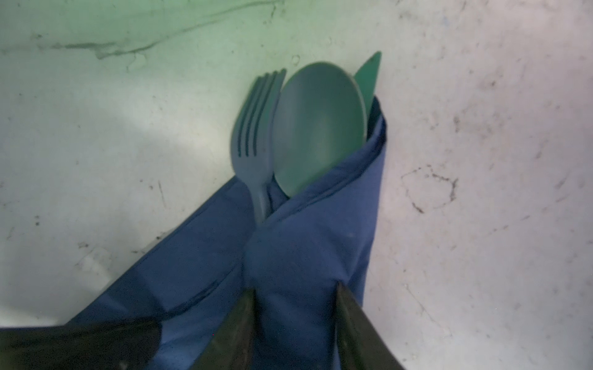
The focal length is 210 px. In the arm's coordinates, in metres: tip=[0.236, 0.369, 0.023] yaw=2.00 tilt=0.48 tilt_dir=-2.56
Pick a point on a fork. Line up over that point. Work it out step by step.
Fork: pixel (253, 134)
Spot straight below the gripper: (290, 298)
Gap right in the picture ≈ -0.014 m
Gap up in the picture ≈ 0.067 m
Picture right, in the arm's axes = (cos(yaw), sin(yaw)) = (cos(2.00), sin(2.00)) = (-0.416, 0.909)
Picture up, in the arm's axes = (-sin(yaw), cos(yaw)) = (-0.909, -0.416)
Move = gap right * picture right + gap up * picture up = -0.014 * (-0.416, 0.909) + 0.067 * (-0.909, -0.416) = (-0.055, -0.041) m
New position = tip + move = (0.236, 0.369) + (-0.055, -0.041) = (0.181, 0.328) m
Length of the move = sqrt((-0.055)^2 + (-0.041)^2) = 0.069 m
Lined up to begin with (within 0.02 m)? 0.069 >= 0.02, so no
